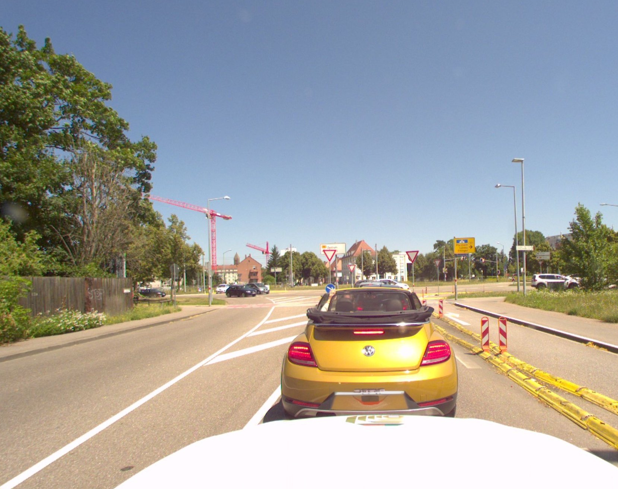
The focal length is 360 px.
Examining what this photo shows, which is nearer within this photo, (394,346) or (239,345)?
(394,346)

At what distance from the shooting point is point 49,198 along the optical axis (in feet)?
64.7

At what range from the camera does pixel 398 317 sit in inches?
141

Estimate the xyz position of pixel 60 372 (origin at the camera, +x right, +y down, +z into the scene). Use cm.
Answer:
(-467, 249, 774)

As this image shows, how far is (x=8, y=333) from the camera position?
1217 cm

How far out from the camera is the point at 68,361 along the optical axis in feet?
29.6

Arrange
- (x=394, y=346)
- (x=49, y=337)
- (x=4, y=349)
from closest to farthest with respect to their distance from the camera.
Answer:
1. (x=394, y=346)
2. (x=4, y=349)
3. (x=49, y=337)

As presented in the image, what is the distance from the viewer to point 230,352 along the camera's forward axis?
27.4ft

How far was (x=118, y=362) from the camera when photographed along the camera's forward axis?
8.30 meters

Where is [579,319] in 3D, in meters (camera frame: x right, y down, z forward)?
(8.68, 2.33, 10.05)

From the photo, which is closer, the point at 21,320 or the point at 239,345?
the point at 239,345

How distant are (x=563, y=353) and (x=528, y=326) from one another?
14.3 feet

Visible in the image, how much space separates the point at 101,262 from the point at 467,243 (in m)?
21.6

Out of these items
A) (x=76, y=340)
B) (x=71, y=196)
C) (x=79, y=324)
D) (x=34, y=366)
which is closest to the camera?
(x=34, y=366)

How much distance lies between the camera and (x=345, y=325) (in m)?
3.47

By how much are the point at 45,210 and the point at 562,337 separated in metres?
22.5

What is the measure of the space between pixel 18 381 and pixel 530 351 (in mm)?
9601

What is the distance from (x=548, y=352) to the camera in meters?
6.40

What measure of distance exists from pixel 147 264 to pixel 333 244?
21.4 metres

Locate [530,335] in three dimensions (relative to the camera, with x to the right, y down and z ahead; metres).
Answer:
(5.99, 2.38, 8.66)

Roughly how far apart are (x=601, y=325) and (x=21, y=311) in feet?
55.7

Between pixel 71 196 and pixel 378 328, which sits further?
pixel 71 196

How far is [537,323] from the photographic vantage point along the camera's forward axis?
32.7 feet
